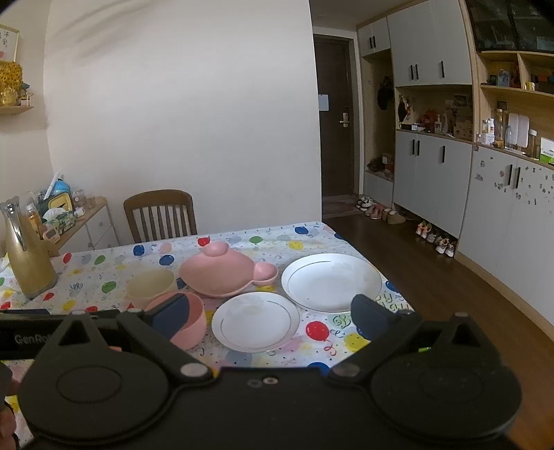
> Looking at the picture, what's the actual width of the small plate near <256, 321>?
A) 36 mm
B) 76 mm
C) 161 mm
C
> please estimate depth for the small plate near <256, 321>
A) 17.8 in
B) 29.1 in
A
